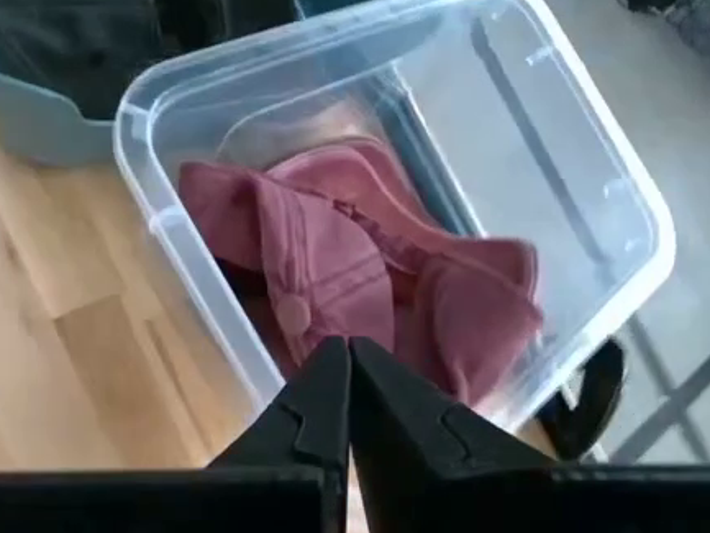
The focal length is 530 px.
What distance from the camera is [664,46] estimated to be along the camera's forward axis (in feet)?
7.940

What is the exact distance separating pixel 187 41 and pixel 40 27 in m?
0.090

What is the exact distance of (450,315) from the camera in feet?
0.771

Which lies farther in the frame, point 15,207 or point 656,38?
point 656,38

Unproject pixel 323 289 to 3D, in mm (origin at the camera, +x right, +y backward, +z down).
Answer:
(-14, -227, 10)

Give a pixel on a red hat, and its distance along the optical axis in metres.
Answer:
(376, 289), 0.247 metres

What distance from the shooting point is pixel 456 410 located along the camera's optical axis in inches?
2.87

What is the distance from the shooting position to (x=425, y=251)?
318mm

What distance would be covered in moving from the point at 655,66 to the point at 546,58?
243.3 cm

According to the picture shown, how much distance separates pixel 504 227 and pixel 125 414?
0.905 feet

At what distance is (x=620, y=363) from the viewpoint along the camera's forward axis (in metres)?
0.413

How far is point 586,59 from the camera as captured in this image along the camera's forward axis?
2121mm

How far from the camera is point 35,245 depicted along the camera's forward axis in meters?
0.281

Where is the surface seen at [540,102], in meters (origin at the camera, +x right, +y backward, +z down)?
(0.110, -0.328, -0.098)

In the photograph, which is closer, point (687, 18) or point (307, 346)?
point (307, 346)

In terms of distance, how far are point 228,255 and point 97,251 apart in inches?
4.42

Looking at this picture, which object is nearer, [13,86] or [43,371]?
[13,86]

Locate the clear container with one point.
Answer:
(163, 91)

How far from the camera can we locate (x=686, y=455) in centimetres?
181.0
